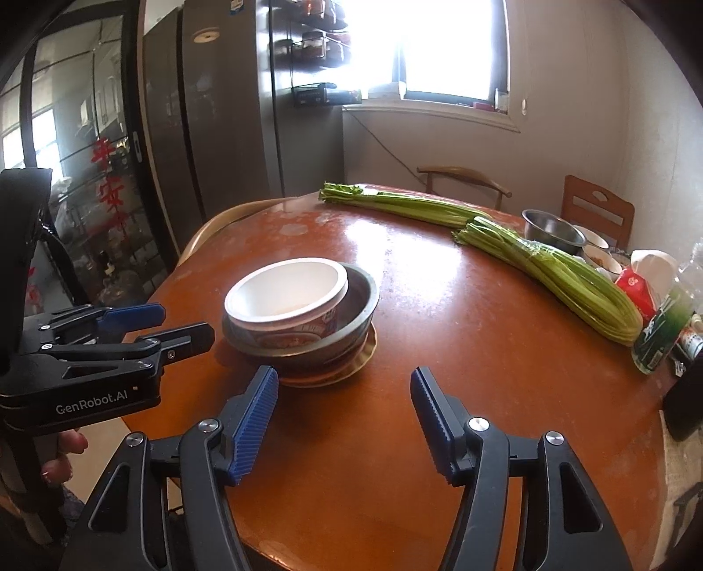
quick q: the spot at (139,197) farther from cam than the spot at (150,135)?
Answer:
yes
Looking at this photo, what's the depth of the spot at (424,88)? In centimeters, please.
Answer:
105.5 cm
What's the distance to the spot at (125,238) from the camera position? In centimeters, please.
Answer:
125.8 cm
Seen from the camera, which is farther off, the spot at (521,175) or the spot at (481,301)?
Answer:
the spot at (521,175)
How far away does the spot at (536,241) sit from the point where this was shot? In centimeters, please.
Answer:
44.6 cm
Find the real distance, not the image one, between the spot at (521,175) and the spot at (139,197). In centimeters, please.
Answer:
219.4 cm
